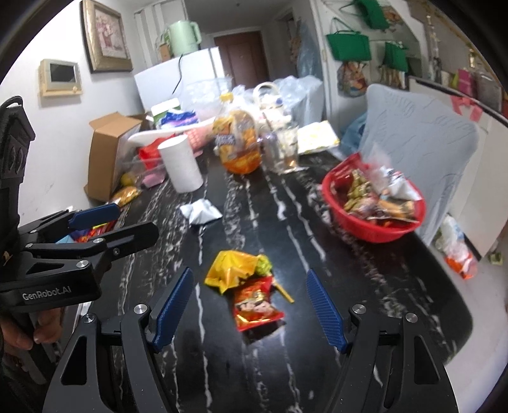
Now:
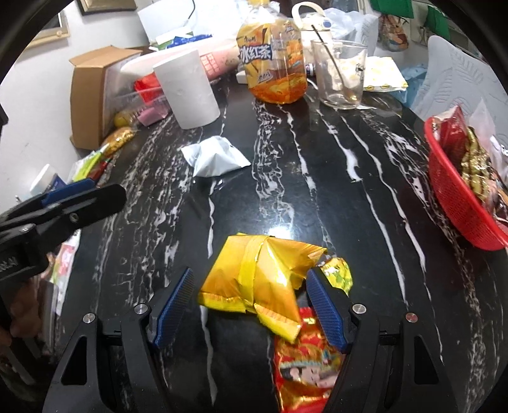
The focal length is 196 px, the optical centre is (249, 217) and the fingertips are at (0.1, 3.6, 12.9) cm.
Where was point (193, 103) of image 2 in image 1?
[186, 175]
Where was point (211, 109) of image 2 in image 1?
[197, 180]
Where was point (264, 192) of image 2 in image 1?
[229, 231]
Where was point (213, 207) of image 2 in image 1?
[201, 240]
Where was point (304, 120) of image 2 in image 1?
[258, 183]
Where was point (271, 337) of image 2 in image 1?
[235, 299]
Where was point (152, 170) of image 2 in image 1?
[159, 220]
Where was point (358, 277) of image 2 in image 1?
[278, 268]
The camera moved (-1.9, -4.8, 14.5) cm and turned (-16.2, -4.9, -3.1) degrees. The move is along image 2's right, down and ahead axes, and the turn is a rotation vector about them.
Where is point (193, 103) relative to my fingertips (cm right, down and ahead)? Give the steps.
Match in image 1: (186, 175)
Lens distortion: too large to triangulate
Estimated depth ≈ 25.8 cm
Right of the camera ≈ -8.7 cm
Down from the camera ≈ -17.6 cm
Offset = (right, down, depth) − fingertips = (-8.7, -17.6, 25.8) − (0.1, 3.6, 12.9) = (-8.8, -21.2, 12.9) cm
Between the fingers? no
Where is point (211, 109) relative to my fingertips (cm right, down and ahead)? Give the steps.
Match in image 1: (197, 180)
Lens distortion: too large to triangulate
Estimated depth ≈ 28.0 cm
Right of the camera ≈ -6.2 cm
Down from the camera ≈ -17.5 cm
Offset = (right, down, depth) − fingertips = (-6.2, -17.5, 28.0) − (0.1, 3.6, 12.9) = (-6.3, -21.1, 15.1) cm
Between the fingers? no
